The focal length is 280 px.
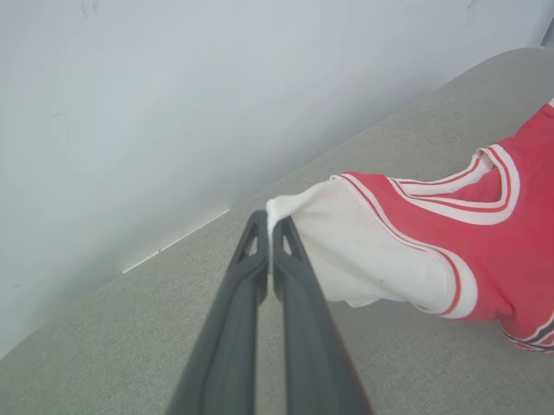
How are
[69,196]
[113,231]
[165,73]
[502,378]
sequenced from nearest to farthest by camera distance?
[502,378] → [165,73] → [69,196] → [113,231]

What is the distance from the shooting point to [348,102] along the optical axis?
1.907ft

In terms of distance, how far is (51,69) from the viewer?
33.3cm

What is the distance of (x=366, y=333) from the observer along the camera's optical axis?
10.82 inches

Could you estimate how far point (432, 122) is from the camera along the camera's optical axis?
462 mm

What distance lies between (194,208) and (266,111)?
251mm

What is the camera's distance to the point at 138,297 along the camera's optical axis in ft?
1.142

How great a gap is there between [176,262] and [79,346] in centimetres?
13.9

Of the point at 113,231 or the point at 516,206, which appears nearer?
the point at 516,206

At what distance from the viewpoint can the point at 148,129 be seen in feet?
1.437

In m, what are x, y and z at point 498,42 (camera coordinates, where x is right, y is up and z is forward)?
(0.557, 0.415, 0.659)

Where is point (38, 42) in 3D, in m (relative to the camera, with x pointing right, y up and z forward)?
(-0.279, 0.193, 0.310)

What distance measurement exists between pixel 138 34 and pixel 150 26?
0.059 feet

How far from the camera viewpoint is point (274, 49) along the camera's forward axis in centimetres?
43.8

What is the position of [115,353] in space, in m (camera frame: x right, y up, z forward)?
(-0.176, -0.159, 0.307)

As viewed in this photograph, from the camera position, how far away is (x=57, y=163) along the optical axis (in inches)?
16.24

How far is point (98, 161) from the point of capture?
438mm

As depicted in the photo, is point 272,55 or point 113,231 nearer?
point 272,55

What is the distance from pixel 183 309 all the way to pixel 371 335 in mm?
204

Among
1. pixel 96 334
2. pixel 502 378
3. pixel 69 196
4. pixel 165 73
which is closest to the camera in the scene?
pixel 502 378

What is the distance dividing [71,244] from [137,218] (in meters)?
0.126

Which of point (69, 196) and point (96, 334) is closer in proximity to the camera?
point (96, 334)

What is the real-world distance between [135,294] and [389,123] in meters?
0.468
